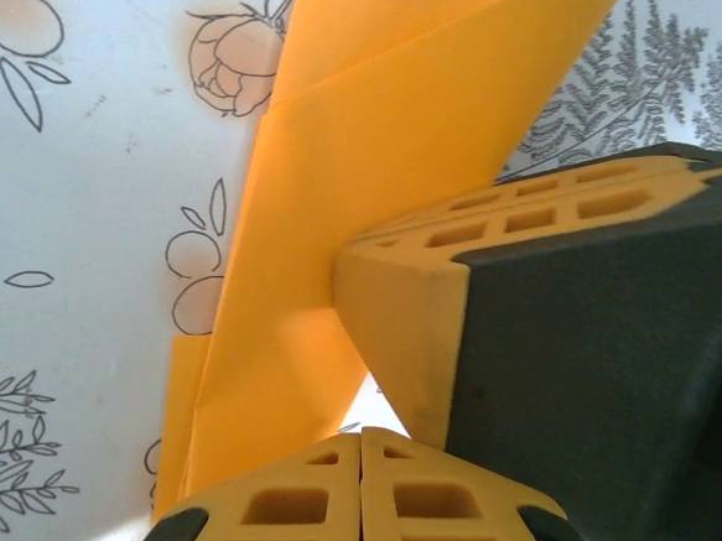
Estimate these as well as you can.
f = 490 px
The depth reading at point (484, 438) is 75 millimetres.
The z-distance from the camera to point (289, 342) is 99 millimetres.
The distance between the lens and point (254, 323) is 94 millimetres.
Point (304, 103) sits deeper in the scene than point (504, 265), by 26 millimetres.
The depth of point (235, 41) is 85 millimetres.
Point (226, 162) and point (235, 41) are 21 millimetres apart.
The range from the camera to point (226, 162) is 88 millimetres.
